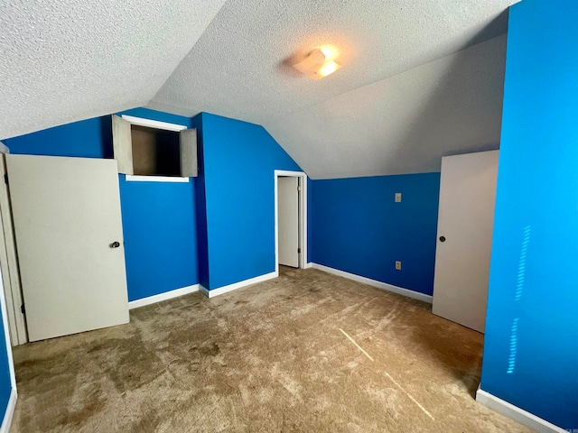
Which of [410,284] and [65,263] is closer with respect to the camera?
[65,263]

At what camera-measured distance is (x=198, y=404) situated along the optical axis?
1512 millimetres

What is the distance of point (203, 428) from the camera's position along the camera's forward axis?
136cm

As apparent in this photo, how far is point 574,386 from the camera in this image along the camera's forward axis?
1.21m

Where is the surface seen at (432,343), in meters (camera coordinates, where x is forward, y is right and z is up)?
(2.12, 1.33, -1.18)

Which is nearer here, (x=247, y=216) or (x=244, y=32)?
(x=244, y=32)

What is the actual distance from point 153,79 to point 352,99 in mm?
1901

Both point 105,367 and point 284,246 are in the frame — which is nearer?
point 105,367

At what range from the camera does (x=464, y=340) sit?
7.07 ft

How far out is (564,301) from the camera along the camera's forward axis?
1.22 meters

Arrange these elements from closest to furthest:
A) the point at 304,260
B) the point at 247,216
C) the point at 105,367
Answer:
the point at 105,367 < the point at 247,216 < the point at 304,260

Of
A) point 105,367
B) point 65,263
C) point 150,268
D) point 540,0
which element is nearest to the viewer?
point 540,0

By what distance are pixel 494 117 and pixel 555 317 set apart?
1.63 meters

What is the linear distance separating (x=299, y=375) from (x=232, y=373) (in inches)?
20.4

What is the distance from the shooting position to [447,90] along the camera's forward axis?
2.00 m

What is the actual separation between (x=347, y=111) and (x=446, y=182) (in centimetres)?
134

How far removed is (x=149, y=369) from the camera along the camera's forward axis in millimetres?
1823

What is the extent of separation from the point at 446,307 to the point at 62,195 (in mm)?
4092

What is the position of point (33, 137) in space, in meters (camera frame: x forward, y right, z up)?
(2.22, -2.49, 0.77)

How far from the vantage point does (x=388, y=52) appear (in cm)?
175

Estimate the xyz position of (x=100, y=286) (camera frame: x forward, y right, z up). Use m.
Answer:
(2.37, -1.96, -0.73)

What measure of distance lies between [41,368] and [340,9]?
3.39 metres

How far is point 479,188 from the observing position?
88.3 inches
